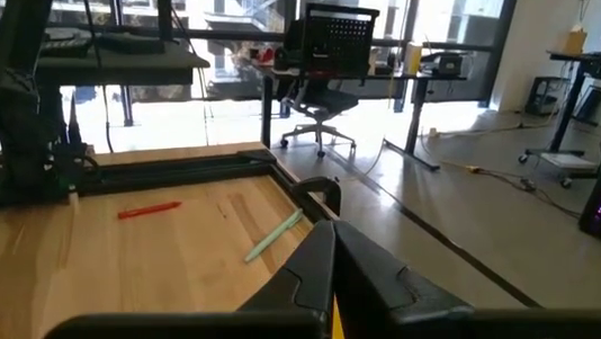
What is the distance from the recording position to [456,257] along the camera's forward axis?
1948 mm

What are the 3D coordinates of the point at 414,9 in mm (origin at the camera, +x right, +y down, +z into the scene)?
(1247, -1742, 3975)

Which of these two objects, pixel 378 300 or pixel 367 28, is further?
pixel 367 28

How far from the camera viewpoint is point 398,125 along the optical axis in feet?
13.089

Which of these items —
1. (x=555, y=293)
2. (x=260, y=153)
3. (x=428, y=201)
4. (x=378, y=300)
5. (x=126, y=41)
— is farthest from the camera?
(x=428, y=201)

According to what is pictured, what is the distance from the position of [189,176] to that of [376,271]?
578 mm

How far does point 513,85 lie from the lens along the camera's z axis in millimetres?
4818

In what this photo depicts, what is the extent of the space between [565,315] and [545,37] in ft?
19.116

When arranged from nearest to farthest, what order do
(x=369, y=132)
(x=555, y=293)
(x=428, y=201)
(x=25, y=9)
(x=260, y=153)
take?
(x=25, y=9) → (x=260, y=153) → (x=555, y=293) → (x=428, y=201) → (x=369, y=132)

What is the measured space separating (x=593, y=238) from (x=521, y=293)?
0.942 metres

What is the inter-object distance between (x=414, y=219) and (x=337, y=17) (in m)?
1.342

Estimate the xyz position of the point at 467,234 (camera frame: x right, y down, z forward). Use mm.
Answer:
(998, 391, 2163)

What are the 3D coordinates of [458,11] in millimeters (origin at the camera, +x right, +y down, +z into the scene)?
(1911, -1902, 4393)

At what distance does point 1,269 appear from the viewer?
0.391 m

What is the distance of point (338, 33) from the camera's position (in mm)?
2282

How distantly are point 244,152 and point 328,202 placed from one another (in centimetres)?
22.6

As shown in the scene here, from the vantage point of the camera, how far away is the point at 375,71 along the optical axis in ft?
8.670

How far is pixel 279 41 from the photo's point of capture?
11.936 ft

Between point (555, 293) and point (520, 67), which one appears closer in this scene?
point (555, 293)

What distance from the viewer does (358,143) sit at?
140.93 inches

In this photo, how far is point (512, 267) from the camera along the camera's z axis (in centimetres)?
189.9

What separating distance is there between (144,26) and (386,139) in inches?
99.06

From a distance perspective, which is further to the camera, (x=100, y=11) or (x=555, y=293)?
(x=100, y=11)
